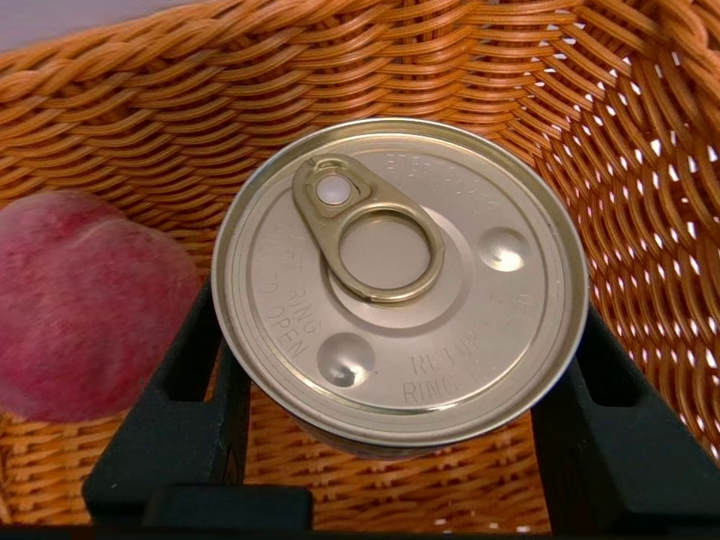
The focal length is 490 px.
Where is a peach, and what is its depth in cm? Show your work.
Position in the image: (69, 304)
Edges: (3, 408), (114, 208)
Size in the image = sqrt((114 - 3)^2 + (408 - 208)^2) = 229 px
Real size ≈ 6.7 cm
Distance = focal length * real size / size in the image = 490 * 6.7 / 229 = 14.3 cm
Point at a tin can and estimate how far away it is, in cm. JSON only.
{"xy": [400, 280], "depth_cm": 8.6}
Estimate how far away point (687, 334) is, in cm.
13.2
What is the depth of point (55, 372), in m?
0.13
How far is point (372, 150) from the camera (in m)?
0.10
